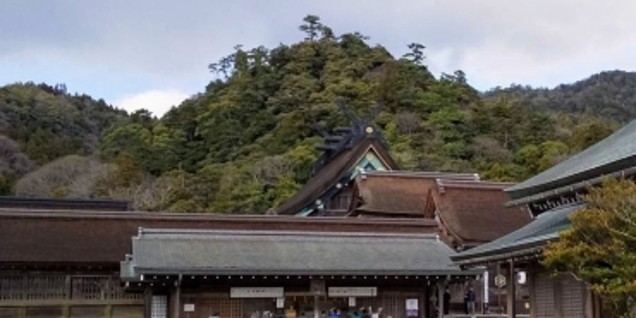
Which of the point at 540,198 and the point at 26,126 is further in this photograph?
the point at 26,126

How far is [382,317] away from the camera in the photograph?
28038mm

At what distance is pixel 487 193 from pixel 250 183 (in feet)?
79.2

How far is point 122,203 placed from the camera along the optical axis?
37833mm

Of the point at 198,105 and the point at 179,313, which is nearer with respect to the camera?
the point at 179,313

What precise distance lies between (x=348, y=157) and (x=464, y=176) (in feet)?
23.3

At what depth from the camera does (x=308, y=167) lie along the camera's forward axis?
57.9m

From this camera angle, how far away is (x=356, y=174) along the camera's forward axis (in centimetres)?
4268

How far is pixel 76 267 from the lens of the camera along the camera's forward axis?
27.9 meters

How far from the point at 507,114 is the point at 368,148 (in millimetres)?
23683

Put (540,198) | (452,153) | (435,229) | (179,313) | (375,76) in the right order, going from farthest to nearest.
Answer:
(375,76) → (452,153) → (435,229) → (179,313) → (540,198)

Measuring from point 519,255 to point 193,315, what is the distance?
1357 cm

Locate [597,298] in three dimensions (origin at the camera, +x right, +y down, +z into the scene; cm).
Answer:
(544, 272, 1528)

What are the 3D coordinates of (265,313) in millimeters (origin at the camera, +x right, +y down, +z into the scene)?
(-1692, 5139, 27394)

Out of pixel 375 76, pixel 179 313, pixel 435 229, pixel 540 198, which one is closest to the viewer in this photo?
pixel 540 198

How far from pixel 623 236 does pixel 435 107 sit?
56.8m

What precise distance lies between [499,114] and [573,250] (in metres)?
55.0

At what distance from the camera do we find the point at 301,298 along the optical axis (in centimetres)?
2795

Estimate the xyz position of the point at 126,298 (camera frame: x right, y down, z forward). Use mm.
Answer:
(-6288, 4651, 28141)

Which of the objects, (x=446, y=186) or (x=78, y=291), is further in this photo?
(x=446, y=186)

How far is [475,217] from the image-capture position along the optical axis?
34.6 metres

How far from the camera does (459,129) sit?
6354 cm

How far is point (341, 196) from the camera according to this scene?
4558cm
